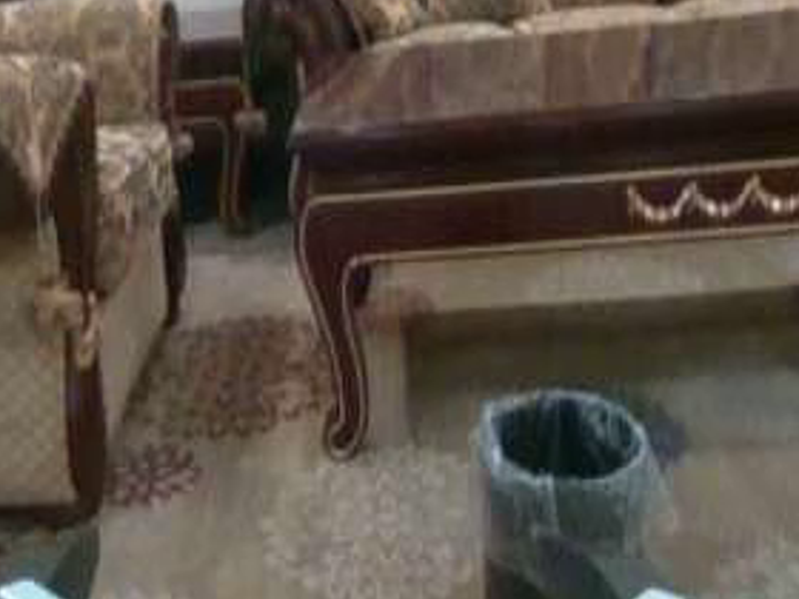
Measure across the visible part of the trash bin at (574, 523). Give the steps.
Actual size ≈ 20.9 cm
Opposite edges: (486, 527), (652, 520)
Apparent size = √((652 - 486)² + (527 - 520)²) = 166 px
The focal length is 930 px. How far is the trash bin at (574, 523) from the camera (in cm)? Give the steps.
Depth = focal length · actual size / apparent size = 930 · 20.9 / 166 = 117.1 cm
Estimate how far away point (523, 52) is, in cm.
222.8
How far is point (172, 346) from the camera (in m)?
2.393
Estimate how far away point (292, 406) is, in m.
2.045
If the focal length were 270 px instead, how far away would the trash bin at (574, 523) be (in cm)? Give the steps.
Depth = focal length · actual size / apparent size = 270 · 20.9 / 166 = 34.0 cm
